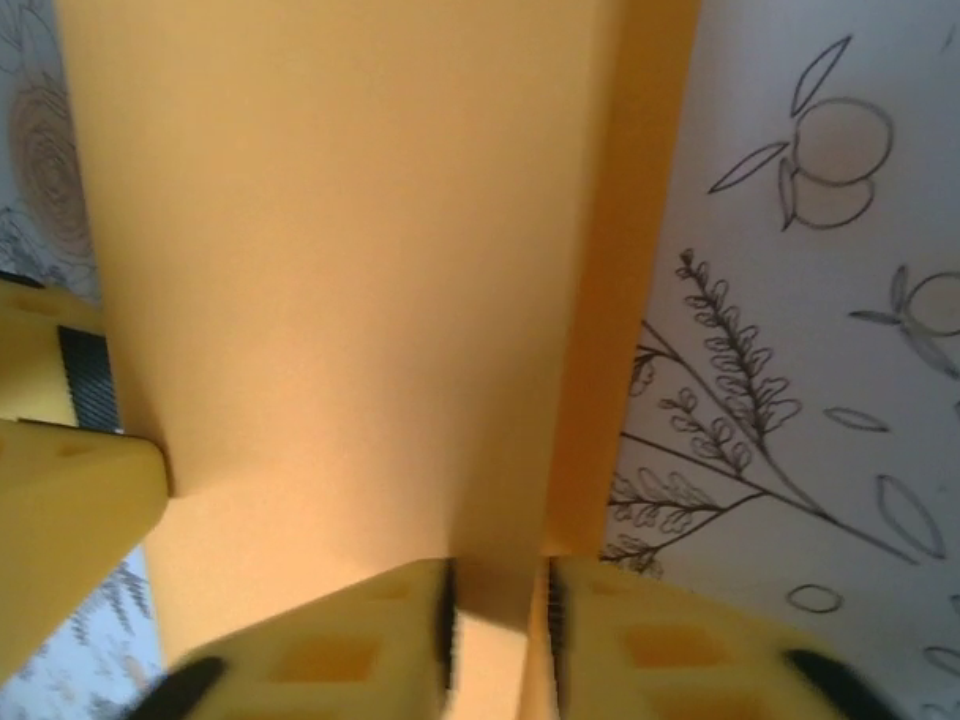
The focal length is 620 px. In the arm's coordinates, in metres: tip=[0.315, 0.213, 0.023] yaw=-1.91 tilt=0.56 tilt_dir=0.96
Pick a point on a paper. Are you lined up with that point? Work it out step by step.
Paper: at (802, 480)
Spot straight below the gripper: (502, 585)
Gap right in the image ≈ 0.038 m
Gap up in the image ≈ 0.023 m
Image right, in the arm's axes = (cos(yaw), sin(yaw)) = (cos(-1.91), sin(-1.91)) = (-0.333, -0.943)
Image up, in the arm's axes = (-sin(yaw), cos(yaw)) = (0.943, -0.333)
Move = gap right × image right + gap up × image up = 0.038 × (-0.333, -0.943) + 0.023 × (0.943, -0.333) = (0.009, -0.043) m
Target = tip + move = (0.315, 0.213) + (0.009, -0.043) = (0.324, 0.170) m
Distance to move = √(0.009² + (-0.043)²) = 0.044 m
Lined up (within 0.02 m)? 0.044 ≥ 0.02, so no
